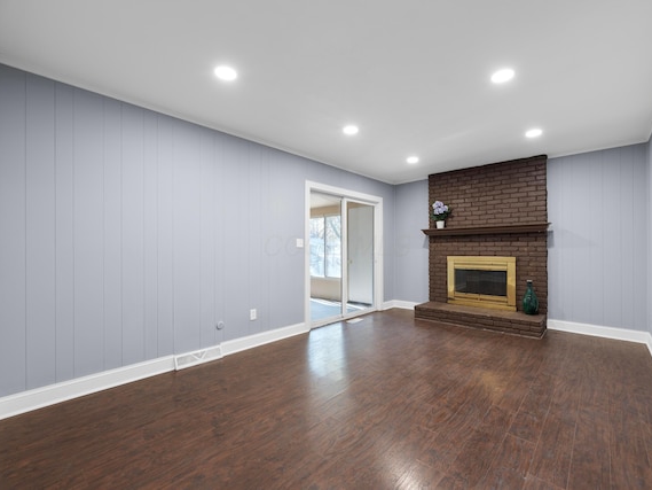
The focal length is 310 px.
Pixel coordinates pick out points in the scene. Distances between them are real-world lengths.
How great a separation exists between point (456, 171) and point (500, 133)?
5.62ft

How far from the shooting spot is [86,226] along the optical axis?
2626 millimetres

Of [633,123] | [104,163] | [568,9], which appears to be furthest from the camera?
[633,123]

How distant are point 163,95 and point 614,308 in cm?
581

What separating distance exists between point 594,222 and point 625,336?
153cm

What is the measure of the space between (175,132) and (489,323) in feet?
15.3

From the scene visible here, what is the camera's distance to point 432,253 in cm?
561

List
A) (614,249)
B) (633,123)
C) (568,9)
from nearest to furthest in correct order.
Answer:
(568,9)
(633,123)
(614,249)

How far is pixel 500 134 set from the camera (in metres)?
3.63

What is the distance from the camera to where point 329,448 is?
185 centimetres

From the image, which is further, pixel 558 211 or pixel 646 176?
pixel 558 211

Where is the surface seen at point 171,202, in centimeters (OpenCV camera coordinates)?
(-154, -43, 314)

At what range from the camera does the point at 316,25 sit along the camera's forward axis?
190 centimetres

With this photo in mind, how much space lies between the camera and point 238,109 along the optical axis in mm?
3049

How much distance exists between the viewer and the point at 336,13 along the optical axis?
5.86ft

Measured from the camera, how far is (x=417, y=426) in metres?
2.05

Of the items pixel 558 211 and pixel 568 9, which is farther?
pixel 558 211

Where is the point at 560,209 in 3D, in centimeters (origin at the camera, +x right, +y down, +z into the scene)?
(343, -52, 435)

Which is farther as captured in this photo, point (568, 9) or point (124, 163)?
point (124, 163)

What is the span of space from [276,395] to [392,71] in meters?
2.74

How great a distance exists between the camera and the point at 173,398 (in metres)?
2.52

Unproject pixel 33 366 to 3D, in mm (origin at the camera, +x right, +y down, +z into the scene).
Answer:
(-2179, 907, 2378)

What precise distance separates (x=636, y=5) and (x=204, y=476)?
11.5 feet
